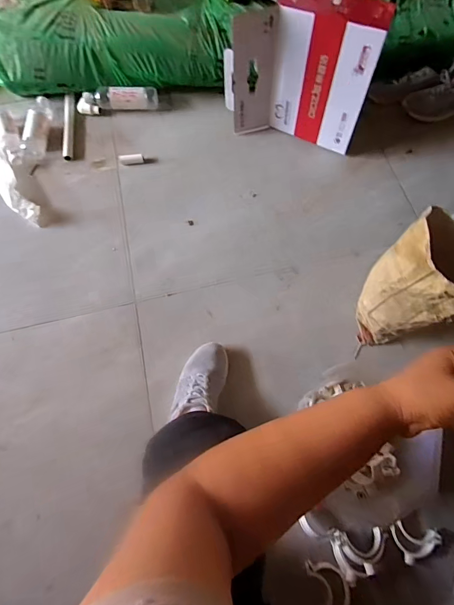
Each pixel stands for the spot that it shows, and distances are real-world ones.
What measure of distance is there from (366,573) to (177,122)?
1.257 metres

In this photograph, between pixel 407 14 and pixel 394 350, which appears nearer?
pixel 394 350

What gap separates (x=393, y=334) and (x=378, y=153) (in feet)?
2.038

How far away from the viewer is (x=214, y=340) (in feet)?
2.900

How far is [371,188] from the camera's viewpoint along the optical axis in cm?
100.6

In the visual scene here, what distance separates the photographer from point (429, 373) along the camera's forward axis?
0.306 meters

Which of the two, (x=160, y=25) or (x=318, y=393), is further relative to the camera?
(x=160, y=25)

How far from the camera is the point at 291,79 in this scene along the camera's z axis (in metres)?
0.946

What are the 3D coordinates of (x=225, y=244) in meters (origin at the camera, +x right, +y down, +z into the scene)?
(-0.001, -0.140, 0.841)

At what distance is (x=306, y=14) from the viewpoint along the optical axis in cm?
78.1

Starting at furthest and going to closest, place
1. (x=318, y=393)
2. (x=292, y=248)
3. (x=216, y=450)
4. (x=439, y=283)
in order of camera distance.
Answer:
(x=292, y=248), (x=318, y=393), (x=439, y=283), (x=216, y=450)

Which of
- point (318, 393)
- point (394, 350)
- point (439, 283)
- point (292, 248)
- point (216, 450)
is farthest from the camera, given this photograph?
point (292, 248)

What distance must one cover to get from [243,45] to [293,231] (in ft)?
1.664

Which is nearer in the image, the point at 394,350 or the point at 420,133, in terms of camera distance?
the point at 394,350

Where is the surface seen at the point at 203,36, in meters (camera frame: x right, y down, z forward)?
(-0.071, -0.803, 1.024)

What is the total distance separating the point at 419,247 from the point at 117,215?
0.788m

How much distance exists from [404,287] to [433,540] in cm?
50.0

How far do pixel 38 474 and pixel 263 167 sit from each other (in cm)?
97.2

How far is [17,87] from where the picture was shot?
1130mm

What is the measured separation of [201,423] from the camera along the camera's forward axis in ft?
1.515

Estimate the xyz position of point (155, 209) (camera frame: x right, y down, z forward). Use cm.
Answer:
(-20.5, -27.5, 103.4)

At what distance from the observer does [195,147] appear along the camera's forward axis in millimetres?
1111

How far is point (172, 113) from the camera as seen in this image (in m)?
1.171
